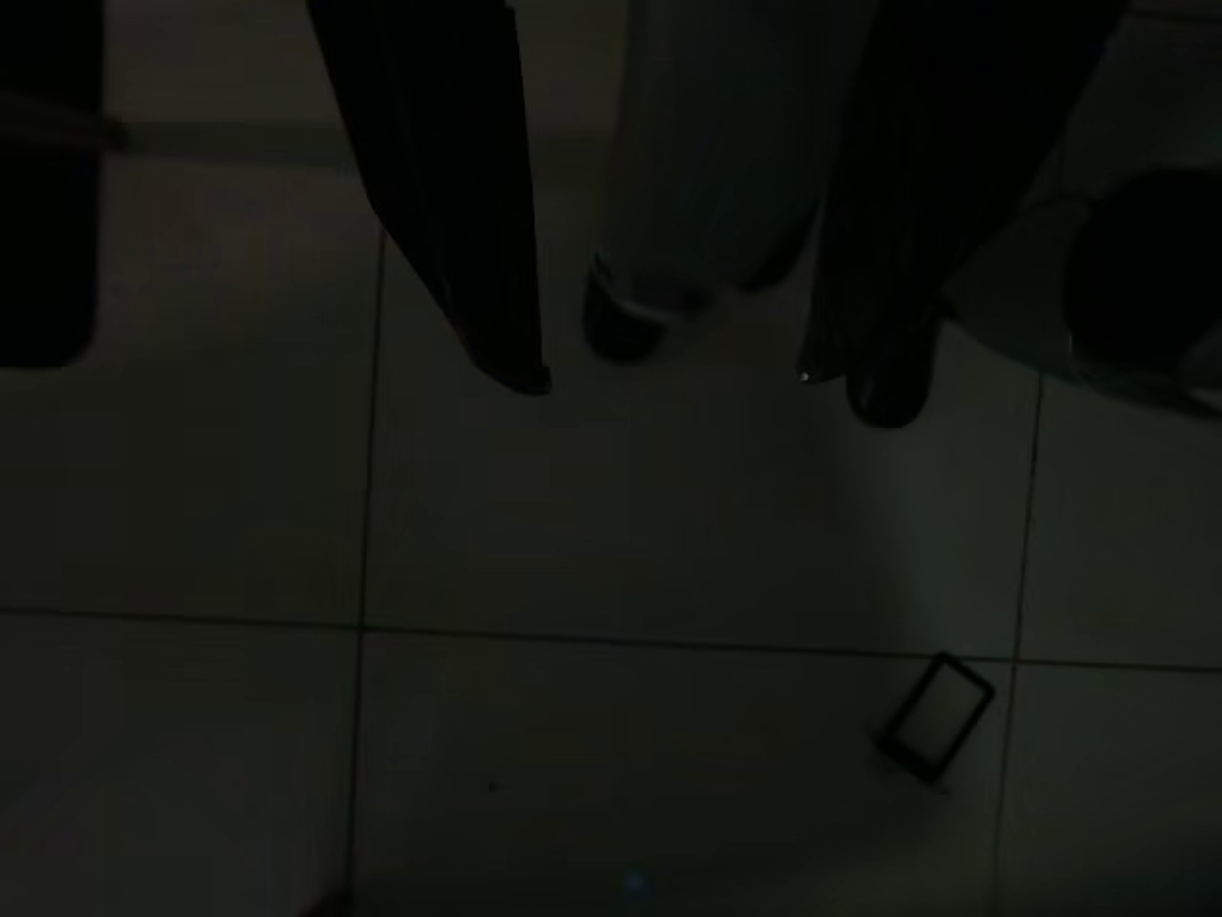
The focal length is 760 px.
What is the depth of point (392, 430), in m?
0.65
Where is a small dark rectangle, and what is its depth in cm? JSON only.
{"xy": [927, 765], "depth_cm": 68.9}
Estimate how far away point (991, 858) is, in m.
0.70
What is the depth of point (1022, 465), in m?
0.68
